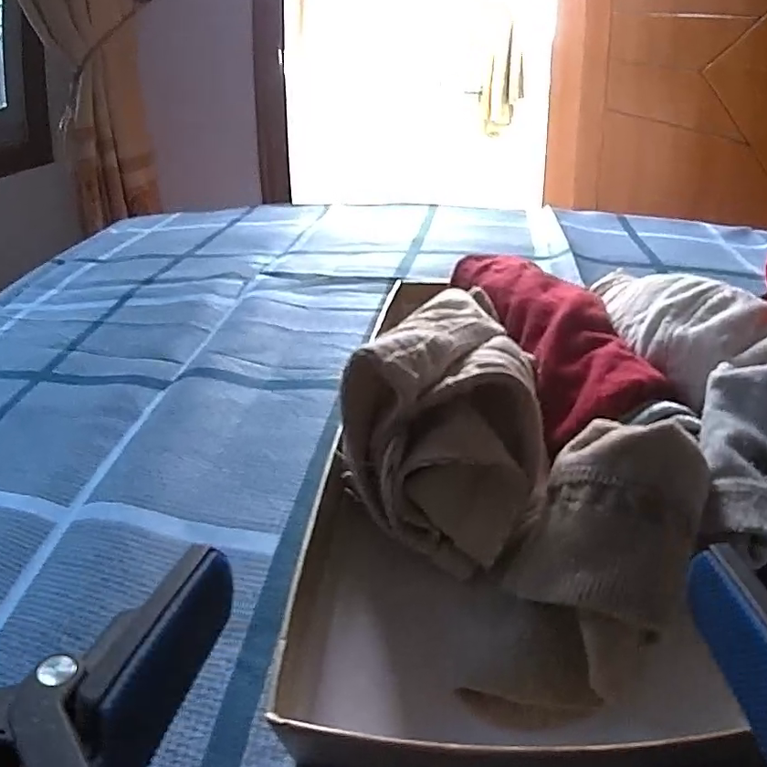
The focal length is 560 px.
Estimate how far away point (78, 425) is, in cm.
23.6
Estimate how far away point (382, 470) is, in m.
0.158
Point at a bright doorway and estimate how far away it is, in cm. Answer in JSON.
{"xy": [405, 58], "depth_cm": 215.8}
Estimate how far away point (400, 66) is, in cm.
216.9
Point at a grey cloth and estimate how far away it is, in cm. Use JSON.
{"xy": [446, 458], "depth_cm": 15.6}
